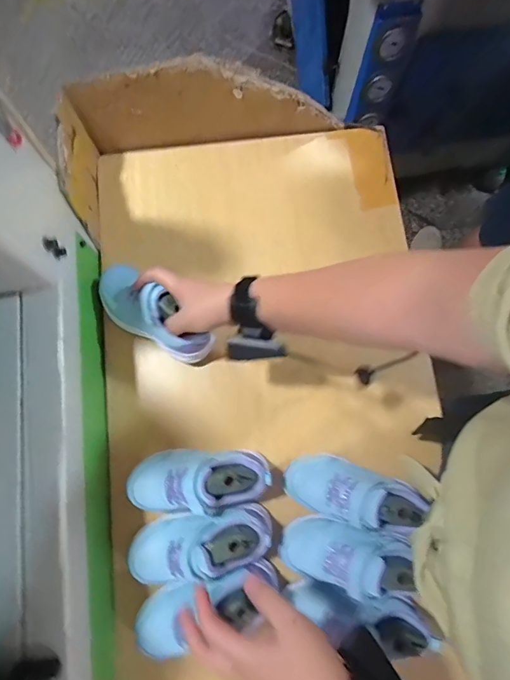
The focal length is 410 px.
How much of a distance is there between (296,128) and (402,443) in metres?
0.516

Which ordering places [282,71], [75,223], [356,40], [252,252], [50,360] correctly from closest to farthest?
[50,360], [75,223], [252,252], [356,40], [282,71]

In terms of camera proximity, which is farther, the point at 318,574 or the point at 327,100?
the point at 327,100

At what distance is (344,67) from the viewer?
1.091 m

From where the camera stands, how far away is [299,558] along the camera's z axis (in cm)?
51.7

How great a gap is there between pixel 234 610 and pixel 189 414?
0.252 metres

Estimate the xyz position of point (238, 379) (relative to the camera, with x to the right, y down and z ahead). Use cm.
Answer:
(-2.4, 5.8, 60.9)

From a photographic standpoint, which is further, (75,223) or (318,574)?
(75,223)

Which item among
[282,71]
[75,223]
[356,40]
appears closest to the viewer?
[75,223]

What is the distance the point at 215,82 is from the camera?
0.598m

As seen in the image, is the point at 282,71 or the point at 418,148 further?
the point at 282,71

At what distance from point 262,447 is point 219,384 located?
0.111m

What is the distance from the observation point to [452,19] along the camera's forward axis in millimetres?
951

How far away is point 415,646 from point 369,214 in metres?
0.566

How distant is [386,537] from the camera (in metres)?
0.518

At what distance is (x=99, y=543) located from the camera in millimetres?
543

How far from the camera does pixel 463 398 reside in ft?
1.915

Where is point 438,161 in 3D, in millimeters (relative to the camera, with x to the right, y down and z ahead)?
(633, -617, 1443)

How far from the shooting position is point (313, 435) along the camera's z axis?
1.960ft

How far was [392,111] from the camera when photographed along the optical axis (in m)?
1.252

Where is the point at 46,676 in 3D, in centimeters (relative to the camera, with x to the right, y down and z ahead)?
(-20.9, 33.7, 41.0)

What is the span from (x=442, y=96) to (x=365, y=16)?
0.365 m

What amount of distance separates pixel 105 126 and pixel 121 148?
4.1cm
